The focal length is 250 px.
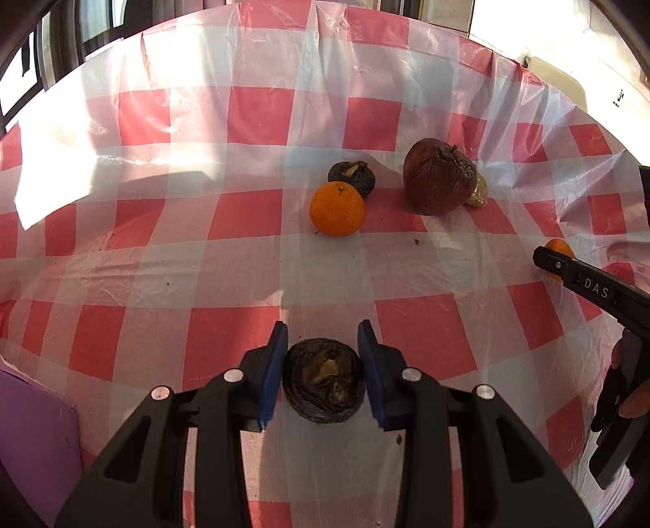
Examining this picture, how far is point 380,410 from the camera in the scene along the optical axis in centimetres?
7.1

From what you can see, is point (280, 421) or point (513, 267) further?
point (513, 267)

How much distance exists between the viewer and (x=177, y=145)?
183 mm

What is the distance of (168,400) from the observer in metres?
0.062

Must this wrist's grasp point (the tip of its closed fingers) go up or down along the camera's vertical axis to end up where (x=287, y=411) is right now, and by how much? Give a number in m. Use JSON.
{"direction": "down", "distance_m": 0.038}

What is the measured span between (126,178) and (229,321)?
0.188 metres

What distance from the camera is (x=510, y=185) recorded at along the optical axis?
0.791ft

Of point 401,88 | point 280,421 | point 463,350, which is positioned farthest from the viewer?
point 401,88

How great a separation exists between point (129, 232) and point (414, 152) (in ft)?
0.840

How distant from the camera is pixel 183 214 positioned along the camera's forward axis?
18.9 centimetres

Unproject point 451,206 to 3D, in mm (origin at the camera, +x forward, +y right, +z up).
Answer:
(178, 102, 49)

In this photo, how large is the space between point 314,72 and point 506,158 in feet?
0.813

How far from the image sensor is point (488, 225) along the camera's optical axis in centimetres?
20.1

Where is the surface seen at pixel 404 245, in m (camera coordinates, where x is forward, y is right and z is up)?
(0.178, 0.059, 0.016)

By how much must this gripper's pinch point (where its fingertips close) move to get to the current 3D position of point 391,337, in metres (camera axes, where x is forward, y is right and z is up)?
(0.006, 0.039, -0.005)

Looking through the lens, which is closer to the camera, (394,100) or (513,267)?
(513,267)

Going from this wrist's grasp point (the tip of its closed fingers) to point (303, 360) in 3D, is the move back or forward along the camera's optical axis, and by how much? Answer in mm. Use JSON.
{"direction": "back", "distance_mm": 27}

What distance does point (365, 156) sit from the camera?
9.25 inches

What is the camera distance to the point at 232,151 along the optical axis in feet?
0.667

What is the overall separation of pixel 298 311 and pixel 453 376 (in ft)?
0.329

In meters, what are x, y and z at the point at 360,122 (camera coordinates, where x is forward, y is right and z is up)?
(0.209, 0.035, 0.139)

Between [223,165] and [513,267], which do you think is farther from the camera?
[223,165]

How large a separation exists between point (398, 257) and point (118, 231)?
0.808 ft

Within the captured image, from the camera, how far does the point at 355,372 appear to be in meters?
0.100

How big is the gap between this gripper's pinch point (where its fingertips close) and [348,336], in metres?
0.016

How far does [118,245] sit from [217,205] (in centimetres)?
10.1

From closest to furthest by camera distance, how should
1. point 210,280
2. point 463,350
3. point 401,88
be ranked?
point 463,350 < point 210,280 < point 401,88
